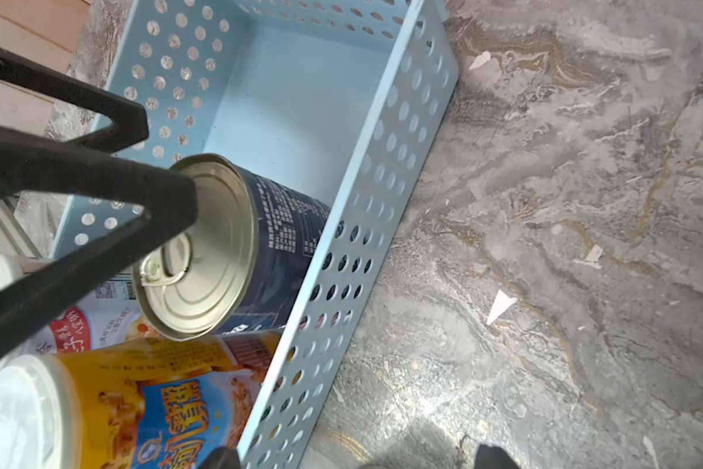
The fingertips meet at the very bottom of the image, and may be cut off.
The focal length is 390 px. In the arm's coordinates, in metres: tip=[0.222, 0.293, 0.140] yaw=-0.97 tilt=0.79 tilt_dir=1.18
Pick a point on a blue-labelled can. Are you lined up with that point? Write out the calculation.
Blue-labelled can: pixel (218, 282)
Where the gripper would land if lowered straight down: (479, 386)
Offset right in the picture: about -0.078 m
Offset up in the picture: about 0.046 m
Picture right, in the arm's axes = (cos(yaw), sin(yaw)) = (cos(-0.97), sin(-0.97)) = (0.565, -0.825)
Picture up, in the arm's axes = (-sin(yaw), cos(yaw)) = (0.825, 0.565)
Move = offset right * picture right + offset up * picture up = -0.078 * (0.565, -0.825) + 0.046 * (0.825, 0.565) = (-0.006, 0.090) m
Goal = tip + move = (0.222, 0.293) + (-0.006, 0.090) = (0.216, 0.383) m
Distance to move = sqrt((-0.006)^2 + 0.090^2) = 0.090 m
Lined up (within 0.02 m)? 0.090 >= 0.02, so no
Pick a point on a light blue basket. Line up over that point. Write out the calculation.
Light blue basket: pixel (303, 81)
Where the gripper would land if lowered straight down: (479, 386)
Offset right in the picture: about -0.118 m
Offset up in the picture: about 0.195 m
Picture right, in the arm's axes = (cos(yaw), sin(yaw)) = (cos(-0.97), sin(-0.97)) = (0.565, -0.825)
Picture up, in the arm's axes = (-sin(yaw), cos(yaw)) = (0.825, 0.565)
Move = offset right * picture right + offset up * picture up = -0.118 * (0.565, -0.825) + 0.195 * (0.825, 0.565) = (0.094, 0.208) m
Goal = tip + move = (0.222, 0.293) + (0.094, 0.208) = (0.316, 0.501) m
Distance to move = sqrt(0.094^2 + 0.208^2) = 0.228 m
Lined up to begin with (within 0.02 m)? 0.228 >= 0.02, so no
